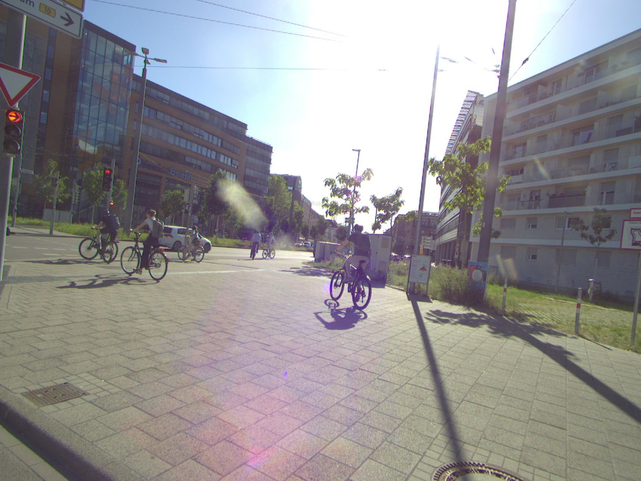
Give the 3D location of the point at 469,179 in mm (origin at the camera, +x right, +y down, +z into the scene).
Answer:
(5351, -2101, 14128)

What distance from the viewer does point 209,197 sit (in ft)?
118

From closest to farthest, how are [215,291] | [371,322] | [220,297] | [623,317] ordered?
[371,322], [220,297], [215,291], [623,317]

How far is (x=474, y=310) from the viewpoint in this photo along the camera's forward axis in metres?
10.4

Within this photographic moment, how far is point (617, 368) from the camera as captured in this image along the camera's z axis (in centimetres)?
562

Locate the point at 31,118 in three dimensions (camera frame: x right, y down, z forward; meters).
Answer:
(-42.21, -17.18, 59.24)

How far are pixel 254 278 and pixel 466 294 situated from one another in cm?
655

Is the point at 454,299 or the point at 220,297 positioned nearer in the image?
the point at 220,297

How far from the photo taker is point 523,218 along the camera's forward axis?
41804 millimetres

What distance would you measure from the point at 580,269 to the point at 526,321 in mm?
32105

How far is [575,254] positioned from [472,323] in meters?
34.9

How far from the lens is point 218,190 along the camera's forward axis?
35727 millimetres

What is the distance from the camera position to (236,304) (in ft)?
25.5

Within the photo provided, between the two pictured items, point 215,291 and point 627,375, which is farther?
point 215,291

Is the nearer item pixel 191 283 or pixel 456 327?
pixel 456 327

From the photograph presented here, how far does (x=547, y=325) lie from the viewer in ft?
29.4

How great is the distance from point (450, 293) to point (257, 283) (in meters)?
5.73

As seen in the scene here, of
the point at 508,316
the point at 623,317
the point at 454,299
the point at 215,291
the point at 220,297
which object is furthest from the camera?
the point at 623,317

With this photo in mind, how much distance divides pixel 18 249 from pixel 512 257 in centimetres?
4333

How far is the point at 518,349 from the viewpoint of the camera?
6247 mm

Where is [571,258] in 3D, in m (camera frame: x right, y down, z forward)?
(23.67, 1.65, 36.67)

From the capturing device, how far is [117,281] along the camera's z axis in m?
9.27

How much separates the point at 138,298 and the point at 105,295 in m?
0.58
